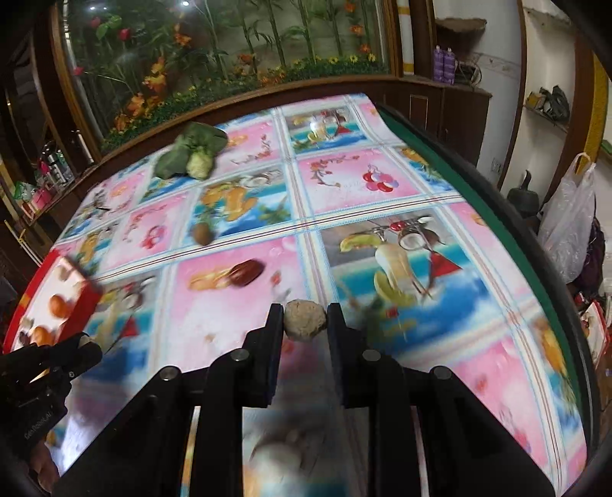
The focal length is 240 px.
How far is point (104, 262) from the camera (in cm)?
23.6
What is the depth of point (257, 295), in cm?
17.3
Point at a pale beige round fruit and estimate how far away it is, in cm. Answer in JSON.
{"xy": [305, 319], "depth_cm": 11.4}
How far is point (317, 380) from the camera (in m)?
0.13
